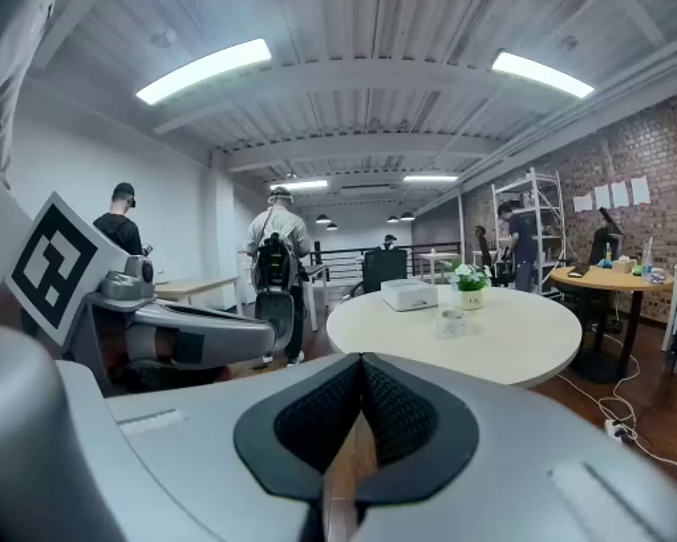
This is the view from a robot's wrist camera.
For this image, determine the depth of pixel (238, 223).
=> 3.83 m
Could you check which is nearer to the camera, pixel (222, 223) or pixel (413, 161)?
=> pixel (222, 223)
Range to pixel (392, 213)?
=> 4.57 m
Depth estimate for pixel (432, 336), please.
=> 0.54 m
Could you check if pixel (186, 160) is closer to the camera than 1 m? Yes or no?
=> no
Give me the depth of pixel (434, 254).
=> 3.57 m
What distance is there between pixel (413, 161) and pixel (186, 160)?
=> 4.32 m
